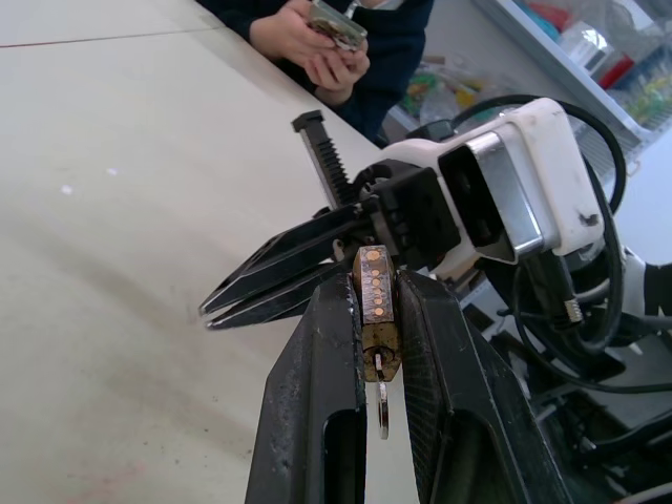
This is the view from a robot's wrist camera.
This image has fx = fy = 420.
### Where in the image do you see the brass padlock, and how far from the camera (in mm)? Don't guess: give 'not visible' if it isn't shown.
<375, 314>, 90 millimeters

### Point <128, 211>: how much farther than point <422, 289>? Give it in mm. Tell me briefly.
Point <128, 211> sits 137 millimeters further back.

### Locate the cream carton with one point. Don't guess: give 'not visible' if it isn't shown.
not visible

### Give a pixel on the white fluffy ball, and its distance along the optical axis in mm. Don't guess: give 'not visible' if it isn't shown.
not visible

